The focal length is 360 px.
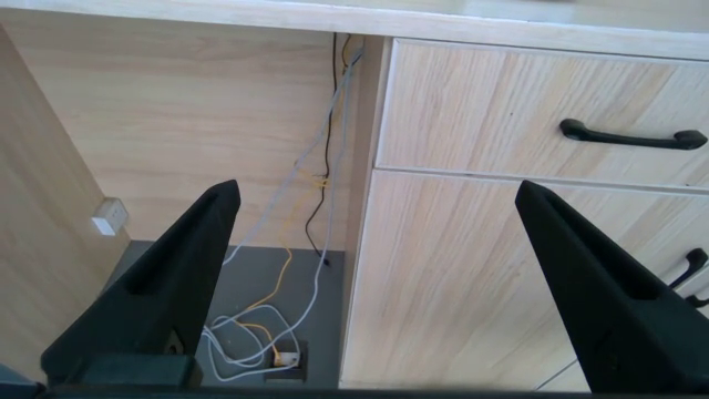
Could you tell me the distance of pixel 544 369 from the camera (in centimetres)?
73.3

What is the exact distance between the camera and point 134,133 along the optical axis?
0.969m

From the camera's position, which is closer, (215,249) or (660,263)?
(215,249)

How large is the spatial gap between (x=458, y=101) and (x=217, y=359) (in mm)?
1002

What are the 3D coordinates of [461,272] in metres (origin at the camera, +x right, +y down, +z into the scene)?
(0.146, 0.076, 0.504)

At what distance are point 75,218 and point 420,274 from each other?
3.222 ft

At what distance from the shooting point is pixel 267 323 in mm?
1123

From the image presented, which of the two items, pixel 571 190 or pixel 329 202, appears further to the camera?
pixel 329 202

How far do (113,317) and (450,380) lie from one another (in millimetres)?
838

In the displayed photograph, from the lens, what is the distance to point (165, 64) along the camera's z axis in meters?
0.831

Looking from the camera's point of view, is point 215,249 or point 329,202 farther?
point 329,202

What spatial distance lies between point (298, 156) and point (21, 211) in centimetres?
63.2

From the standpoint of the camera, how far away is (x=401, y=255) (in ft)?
1.581

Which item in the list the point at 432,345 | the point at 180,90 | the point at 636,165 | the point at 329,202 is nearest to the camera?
the point at 636,165

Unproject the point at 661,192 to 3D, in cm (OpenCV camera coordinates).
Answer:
(31.5, -2.4, 38.6)

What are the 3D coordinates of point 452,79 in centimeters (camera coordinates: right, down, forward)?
(8.1, -10.8, 30.1)

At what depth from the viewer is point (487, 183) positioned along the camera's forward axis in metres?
0.383

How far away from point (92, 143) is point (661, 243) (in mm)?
1197

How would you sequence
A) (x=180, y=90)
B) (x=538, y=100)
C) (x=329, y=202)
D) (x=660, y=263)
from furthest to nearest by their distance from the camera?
(x=329, y=202), (x=180, y=90), (x=660, y=263), (x=538, y=100)

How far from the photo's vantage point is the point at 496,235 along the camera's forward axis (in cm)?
44.5

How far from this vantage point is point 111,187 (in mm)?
1116

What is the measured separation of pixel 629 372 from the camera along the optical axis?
0.269 feet

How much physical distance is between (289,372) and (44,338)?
618 mm
